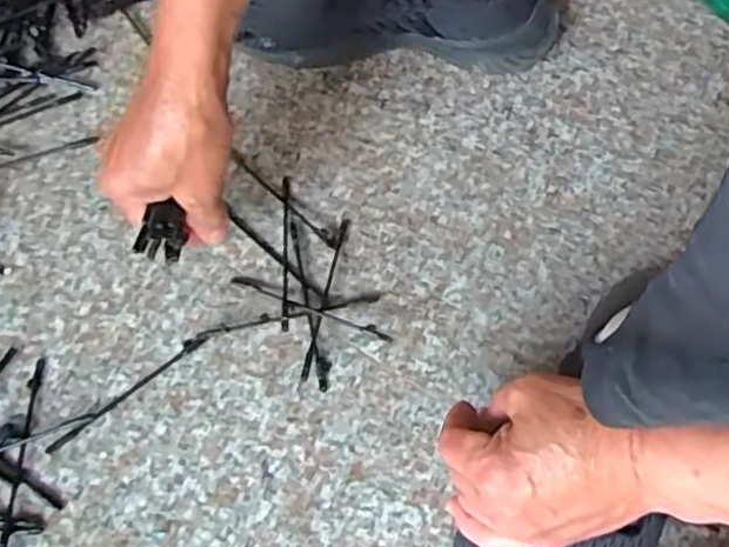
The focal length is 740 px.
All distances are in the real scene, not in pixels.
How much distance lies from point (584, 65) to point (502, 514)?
0.356 m

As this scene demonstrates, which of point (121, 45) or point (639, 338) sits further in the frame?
point (121, 45)

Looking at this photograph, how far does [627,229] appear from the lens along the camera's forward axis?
1.643 ft

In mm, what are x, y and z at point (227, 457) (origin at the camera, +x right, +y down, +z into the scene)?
(-82, 111, 453)

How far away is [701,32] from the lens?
55.7cm

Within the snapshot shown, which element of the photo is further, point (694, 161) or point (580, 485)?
point (694, 161)

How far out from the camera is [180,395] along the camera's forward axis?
46.8cm

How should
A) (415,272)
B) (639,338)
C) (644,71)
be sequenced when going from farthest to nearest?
(644,71) → (415,272) → (639,338)

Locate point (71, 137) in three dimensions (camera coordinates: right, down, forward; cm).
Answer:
(-20.9, -9.8, 54.2)

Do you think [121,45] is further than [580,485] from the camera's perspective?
Yes

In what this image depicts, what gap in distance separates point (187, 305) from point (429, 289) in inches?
6.27

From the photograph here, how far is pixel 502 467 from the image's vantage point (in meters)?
0.342

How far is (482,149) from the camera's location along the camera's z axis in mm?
528

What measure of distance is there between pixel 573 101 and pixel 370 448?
0.293m

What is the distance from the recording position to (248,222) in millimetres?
509

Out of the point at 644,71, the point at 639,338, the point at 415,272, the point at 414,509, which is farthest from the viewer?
the point at 644,71

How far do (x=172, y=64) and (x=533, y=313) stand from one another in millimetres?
265

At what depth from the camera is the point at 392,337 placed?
47.7cm

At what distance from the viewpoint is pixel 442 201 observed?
51.4 cm

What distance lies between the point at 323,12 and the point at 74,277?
24.6 centimetres

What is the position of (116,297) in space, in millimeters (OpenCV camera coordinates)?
(-161, 15, 493)

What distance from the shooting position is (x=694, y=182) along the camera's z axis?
1.672ft

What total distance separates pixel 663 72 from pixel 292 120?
0.931 feet
